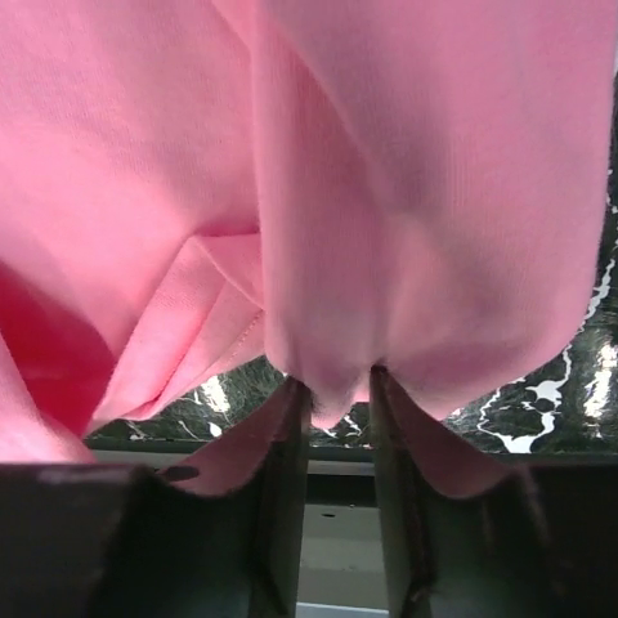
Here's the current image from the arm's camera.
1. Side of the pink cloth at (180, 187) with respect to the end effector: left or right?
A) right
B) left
B) left
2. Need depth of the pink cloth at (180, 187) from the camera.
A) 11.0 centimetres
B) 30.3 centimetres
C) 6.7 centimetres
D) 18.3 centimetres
A) 11.0 centimetres
